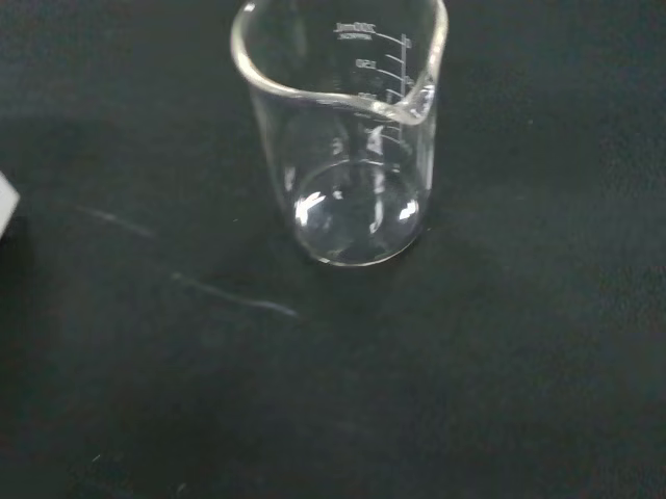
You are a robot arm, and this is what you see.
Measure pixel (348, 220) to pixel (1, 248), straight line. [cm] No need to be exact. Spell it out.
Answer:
Sixteen centimetres.
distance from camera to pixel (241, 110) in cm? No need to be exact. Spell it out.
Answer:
Thirty-two centimetres.
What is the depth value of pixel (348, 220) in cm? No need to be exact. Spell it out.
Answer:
Twenty-five centimetres.
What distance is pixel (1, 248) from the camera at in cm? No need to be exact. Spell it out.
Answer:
Twenty-nine centimetres.
